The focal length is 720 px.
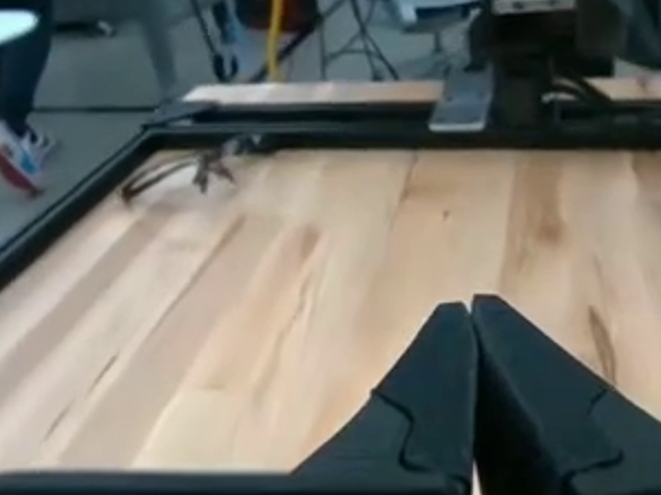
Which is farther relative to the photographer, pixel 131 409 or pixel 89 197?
pixel 89 197

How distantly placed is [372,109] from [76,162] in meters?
2.17

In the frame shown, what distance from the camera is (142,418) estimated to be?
0.43m

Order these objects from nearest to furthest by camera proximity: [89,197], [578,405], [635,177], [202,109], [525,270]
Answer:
[578,405], [525,270], [635,177], [89,197], [202,109]

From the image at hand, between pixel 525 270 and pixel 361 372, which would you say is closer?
pixel 361 372

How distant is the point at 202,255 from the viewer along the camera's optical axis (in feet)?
1.92

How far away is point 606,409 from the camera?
68 millimetres

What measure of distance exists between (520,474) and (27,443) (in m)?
0.41

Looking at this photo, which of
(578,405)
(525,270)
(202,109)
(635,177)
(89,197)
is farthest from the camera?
(202,109)

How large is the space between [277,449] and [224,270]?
193 mm

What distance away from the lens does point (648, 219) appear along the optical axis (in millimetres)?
539

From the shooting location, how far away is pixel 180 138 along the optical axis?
2.486 feet

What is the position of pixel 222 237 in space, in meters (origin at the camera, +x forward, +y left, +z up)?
(0.606, 0.088, 0.009)

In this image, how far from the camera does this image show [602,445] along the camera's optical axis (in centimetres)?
6.2

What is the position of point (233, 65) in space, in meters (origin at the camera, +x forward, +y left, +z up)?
(3.146, 0.417, 0.797)

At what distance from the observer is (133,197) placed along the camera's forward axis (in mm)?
690

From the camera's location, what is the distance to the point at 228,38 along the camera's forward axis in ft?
10.69

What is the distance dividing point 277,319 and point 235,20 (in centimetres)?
308.2

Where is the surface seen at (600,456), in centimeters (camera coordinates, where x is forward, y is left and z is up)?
(6.0, -2.3, -1.8)

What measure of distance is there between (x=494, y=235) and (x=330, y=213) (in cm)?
14.3

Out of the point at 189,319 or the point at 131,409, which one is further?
the point at 189,319

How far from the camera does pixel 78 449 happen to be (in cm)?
42.2

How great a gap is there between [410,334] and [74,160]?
2478 mm
